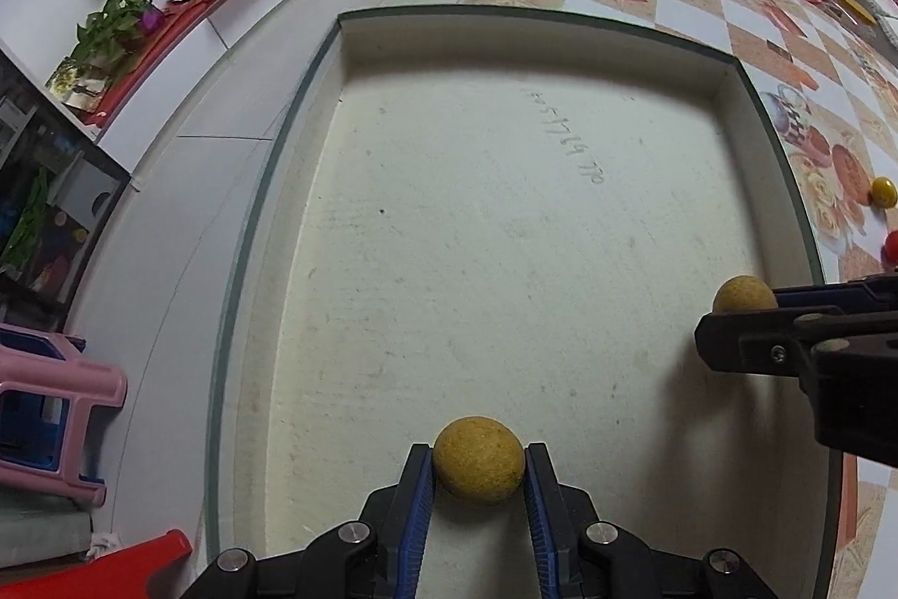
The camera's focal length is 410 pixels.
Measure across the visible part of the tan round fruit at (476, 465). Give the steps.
Actual size ≈ 2.5 cm
Edge pixels: (468, 501), (489, 418)
Apparent size = √((489 − 468)² + (501 − 418)²) = 86 px
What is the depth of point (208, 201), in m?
0.836
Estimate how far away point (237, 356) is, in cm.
11.2
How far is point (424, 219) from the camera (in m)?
0.150
